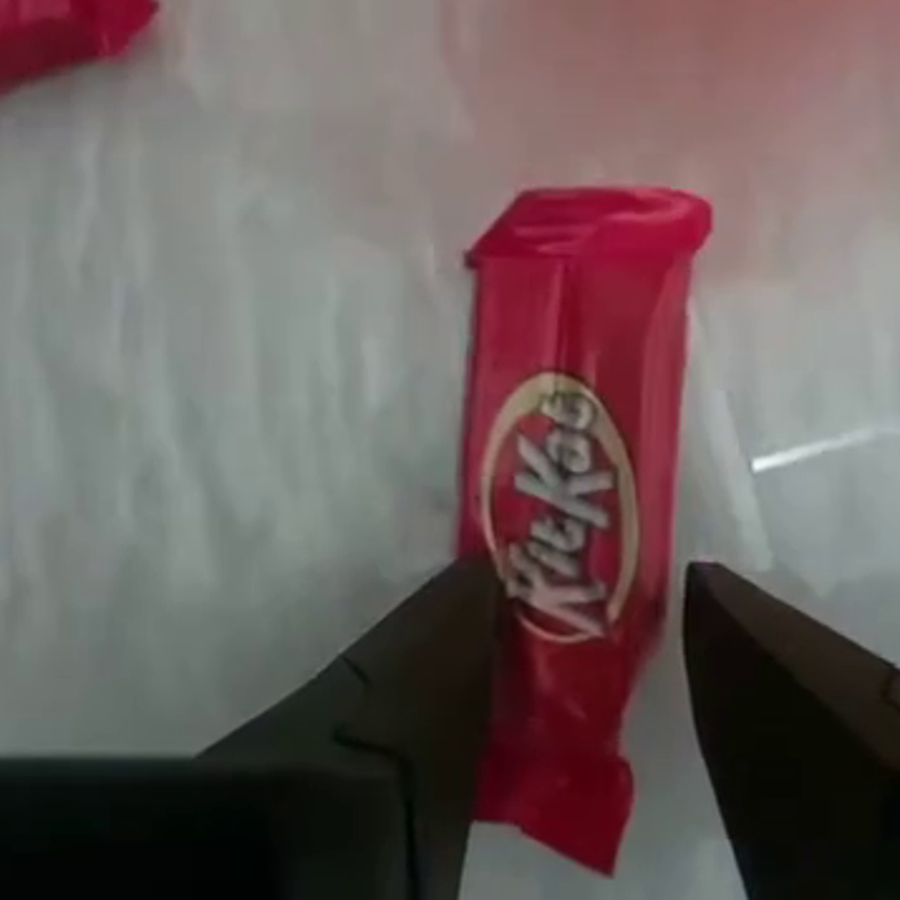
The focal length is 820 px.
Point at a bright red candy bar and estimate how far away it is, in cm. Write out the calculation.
Pixel: (583, 255)
Edge pixels: (521, 828), (596, 190)
Span in pixels = √((596 − 521)² + (828 − 190)²) = 642 px
Physical span ≈ 8.9 cm
Distance = focal length × physical span ÷ span in pixels = 820 × 8.9 ÷ 642 = 11.4 cm
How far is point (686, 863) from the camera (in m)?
0.11
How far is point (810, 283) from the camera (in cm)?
12.0
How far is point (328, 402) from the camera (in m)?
0.12
